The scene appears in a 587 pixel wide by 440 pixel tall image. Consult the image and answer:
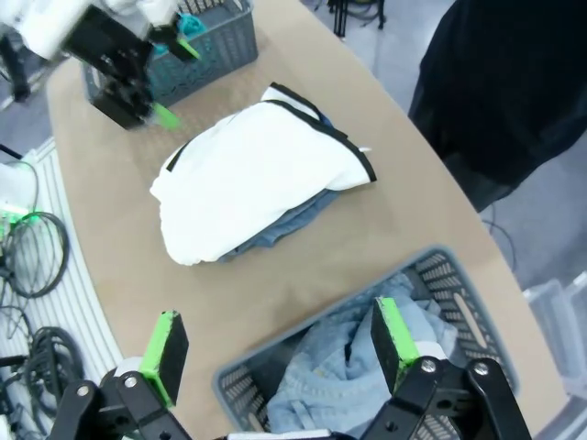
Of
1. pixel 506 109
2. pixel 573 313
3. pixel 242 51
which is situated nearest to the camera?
pixel 506 109

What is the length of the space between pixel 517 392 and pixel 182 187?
1.668 ft

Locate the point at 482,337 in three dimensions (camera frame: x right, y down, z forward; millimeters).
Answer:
(228, 133, 344)

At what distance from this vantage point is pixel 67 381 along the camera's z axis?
22.98 inches

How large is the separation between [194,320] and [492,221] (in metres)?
1.350

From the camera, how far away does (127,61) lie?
26.5 centimetres

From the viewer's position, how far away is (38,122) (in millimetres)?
1656

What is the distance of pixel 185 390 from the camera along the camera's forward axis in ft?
1.476

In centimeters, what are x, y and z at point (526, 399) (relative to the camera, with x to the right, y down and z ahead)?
(37.9, 28.0, 39.7)

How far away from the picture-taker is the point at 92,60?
24.0 centimetres

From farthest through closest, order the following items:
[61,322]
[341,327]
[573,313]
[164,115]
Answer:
[573,313] > [61,322] > [341,327] > [164,115]

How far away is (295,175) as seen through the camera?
0.432 m

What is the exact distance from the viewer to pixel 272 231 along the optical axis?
0.456 m

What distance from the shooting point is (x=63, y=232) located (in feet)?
2.201

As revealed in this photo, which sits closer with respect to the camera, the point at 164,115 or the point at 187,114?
the point at 164,115

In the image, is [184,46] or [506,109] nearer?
[184,46]

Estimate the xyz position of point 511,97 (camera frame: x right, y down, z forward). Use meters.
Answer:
(0.326, -0.195, 0.399)

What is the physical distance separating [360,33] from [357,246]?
1.552 meters

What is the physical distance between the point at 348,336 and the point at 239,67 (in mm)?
484

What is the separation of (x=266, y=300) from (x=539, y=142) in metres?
0.492

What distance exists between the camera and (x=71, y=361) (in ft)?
1.957

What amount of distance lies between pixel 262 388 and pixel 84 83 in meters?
0.556
